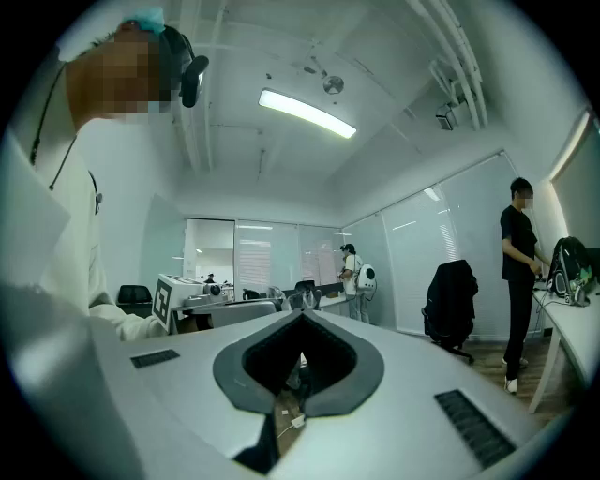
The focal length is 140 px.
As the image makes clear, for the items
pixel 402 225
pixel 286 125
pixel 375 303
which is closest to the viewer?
pixel 286 125

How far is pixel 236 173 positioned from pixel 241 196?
50.5cm

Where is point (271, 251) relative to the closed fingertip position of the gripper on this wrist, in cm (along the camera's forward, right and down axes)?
(238.5, -55.6, 15.4)

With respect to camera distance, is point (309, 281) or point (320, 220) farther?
point (320, 220)

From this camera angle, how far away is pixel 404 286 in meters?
2.020

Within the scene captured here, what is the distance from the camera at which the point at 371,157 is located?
2.488 meters

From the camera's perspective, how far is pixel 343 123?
4.366 ft

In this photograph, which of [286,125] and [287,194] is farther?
[287,194]

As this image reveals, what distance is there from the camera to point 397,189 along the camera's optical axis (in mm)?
2112

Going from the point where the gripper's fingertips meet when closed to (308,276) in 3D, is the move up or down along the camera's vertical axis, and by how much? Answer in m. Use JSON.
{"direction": "down", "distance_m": 0.655}

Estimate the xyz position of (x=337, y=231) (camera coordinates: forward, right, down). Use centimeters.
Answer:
(333.0, 82.2, -21.9)

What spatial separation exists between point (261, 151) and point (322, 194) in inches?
66.65

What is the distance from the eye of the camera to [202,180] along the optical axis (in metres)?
2.137

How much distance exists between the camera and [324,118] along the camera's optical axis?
127.7 centimetres

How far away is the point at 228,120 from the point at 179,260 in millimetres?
2151

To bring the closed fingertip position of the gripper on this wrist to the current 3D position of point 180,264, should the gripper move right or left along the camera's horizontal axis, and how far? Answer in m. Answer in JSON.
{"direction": "left", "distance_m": 1.755}

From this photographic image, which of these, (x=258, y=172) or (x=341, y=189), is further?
(x=341, y=189)

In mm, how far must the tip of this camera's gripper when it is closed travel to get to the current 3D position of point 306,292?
1885

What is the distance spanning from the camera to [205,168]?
2170mm

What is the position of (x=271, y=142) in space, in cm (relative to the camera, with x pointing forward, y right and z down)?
(212.2, -54.0, -167.7)

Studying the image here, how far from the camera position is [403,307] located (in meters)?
1.985

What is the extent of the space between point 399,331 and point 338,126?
328.3cm

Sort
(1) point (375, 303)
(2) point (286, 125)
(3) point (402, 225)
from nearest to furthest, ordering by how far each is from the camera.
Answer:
(2) point (286, 125), (3) point (402, 225), (1) point (375, 303)

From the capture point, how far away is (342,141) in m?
2.264

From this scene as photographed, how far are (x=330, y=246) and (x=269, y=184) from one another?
1870 mm

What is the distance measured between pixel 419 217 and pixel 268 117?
9.059 ft

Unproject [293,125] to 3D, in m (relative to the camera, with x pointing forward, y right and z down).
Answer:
(1.867, -0.141, -1.820)
